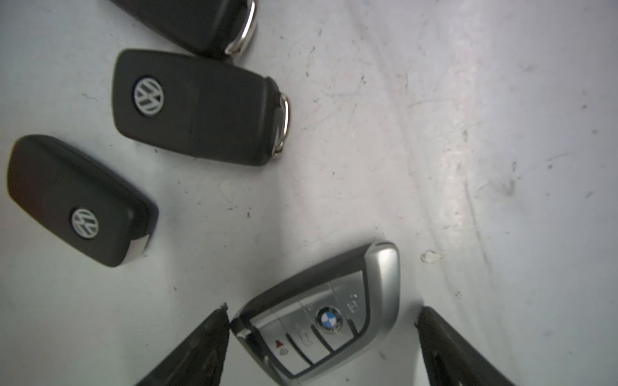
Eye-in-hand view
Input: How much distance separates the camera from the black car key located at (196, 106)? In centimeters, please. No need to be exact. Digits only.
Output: 8
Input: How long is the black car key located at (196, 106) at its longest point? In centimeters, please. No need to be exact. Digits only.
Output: 7
